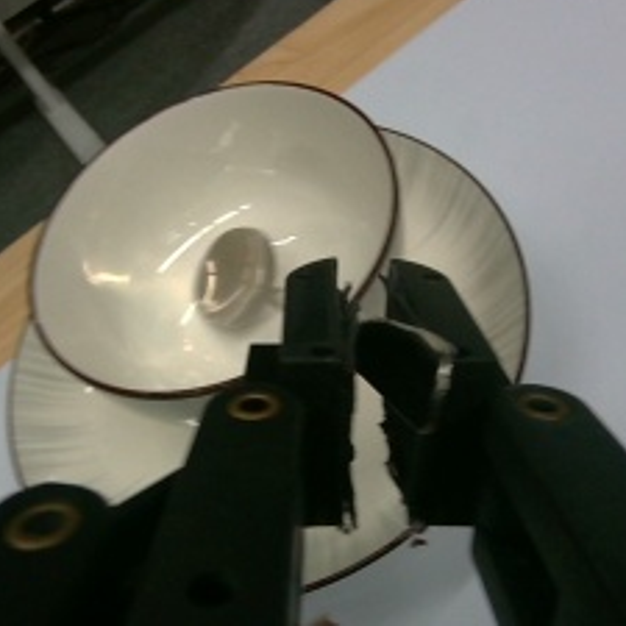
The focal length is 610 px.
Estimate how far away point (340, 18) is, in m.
0.368
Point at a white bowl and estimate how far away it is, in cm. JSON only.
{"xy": [260, 159], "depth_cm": 21.0}
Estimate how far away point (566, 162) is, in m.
0.240
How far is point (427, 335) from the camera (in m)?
0.086
